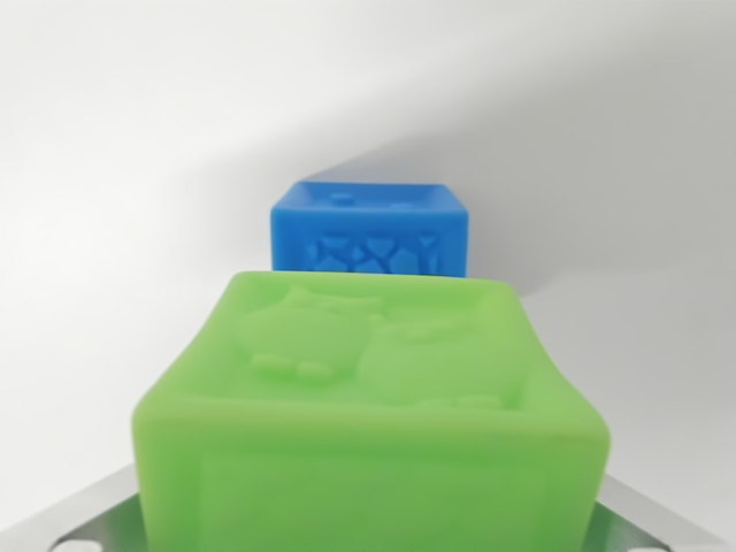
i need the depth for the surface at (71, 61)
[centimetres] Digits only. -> 18.7
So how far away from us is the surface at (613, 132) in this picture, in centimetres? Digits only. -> 19.5
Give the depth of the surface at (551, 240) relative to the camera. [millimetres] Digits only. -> 206
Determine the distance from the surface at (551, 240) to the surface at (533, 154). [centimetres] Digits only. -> 3.1
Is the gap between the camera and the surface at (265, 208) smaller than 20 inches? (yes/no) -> yes
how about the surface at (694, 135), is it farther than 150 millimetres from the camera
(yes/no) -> yes
